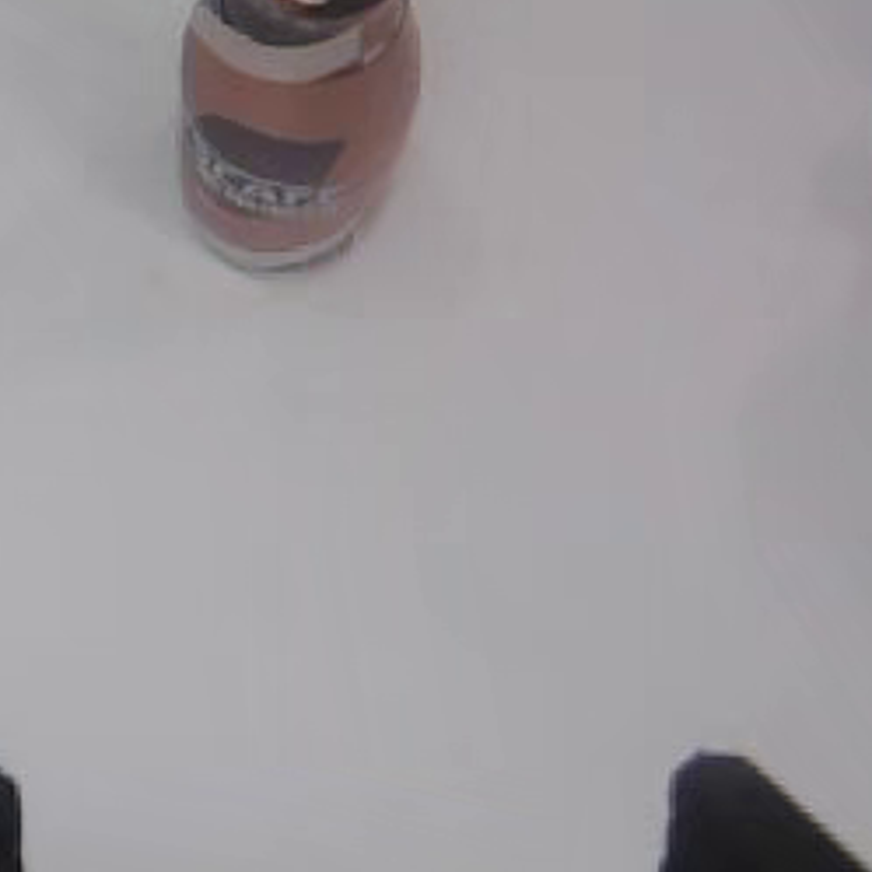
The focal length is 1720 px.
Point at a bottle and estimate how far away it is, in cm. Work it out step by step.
Location: (302, 33)
Edges: (187, 22), (414, 22)
Apparent size = 414 - 187 = 227 px
True size ≈ 5.1 cm
Distance = focal length × true size / apparent size = 1720 × 5.1 / 227 = 38.6 cm
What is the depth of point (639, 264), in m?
0.48
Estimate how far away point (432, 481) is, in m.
0.46
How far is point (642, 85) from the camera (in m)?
0.49
